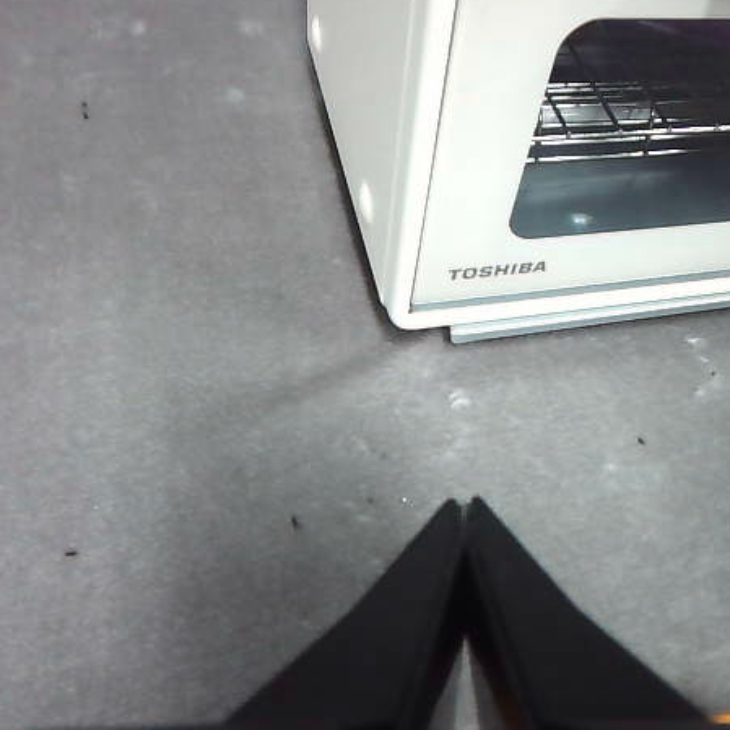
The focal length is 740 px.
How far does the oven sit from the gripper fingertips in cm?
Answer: 31.4 cm
